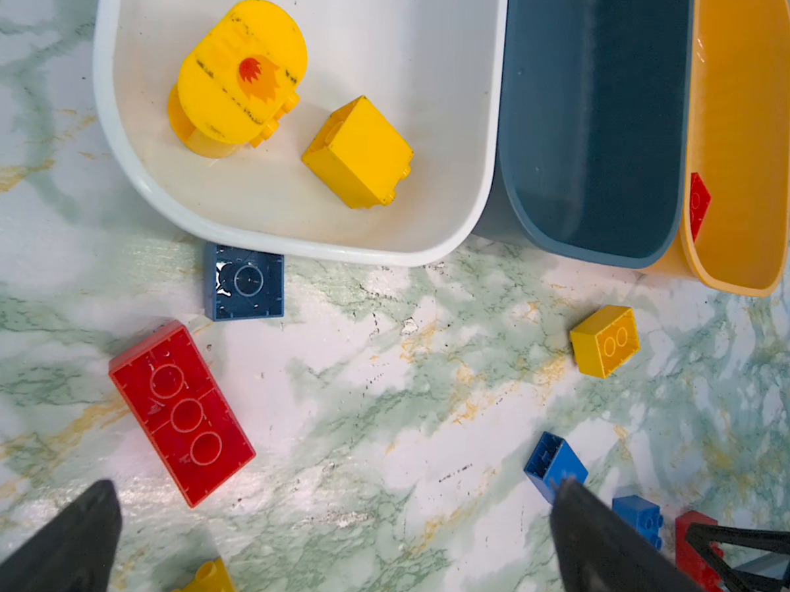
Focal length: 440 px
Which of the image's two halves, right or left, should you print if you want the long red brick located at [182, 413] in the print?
left
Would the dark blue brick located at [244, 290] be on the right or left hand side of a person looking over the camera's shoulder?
left
